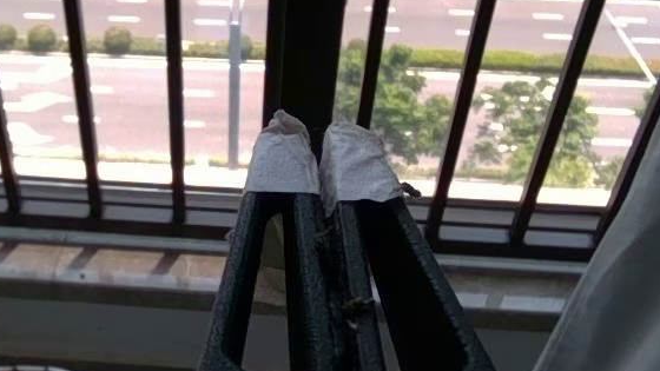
**Question:** How far is point (629, 6) from me, looking through this camera?
1. 462.5cm
2. 43.5cm
3. 95.7cm
4. 210.3cm
**Answer:** 3.

**Question:** How far is point (522, 244) from me, looking through this camera?
1. 60.9cm
2. 115.0cm
**Answer:** 2.

**Question:** How far is point (482, 136) from me, looking through this camera?
1. 69.3cm
2. 109.5cm
**Answer:** 2.

**Question:** How far is point (76, 46) from me, looking through this camera?
1. 43.3cm
2. 455.9cm
3. 95.0cm
4. 208.1cm
**Answer:** 3.

**Question:** How far is point (560, 10) from me, looking through this camera?
1. 95.9cm
2. 182.9cm
**Answer:** 1.

